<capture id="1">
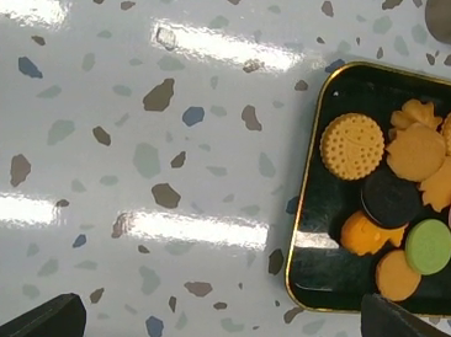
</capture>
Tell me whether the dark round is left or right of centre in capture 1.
right
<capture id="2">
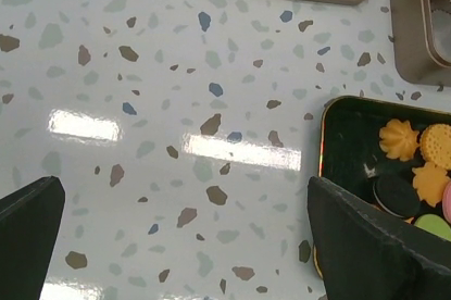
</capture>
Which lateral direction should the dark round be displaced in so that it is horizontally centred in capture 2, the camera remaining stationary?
left
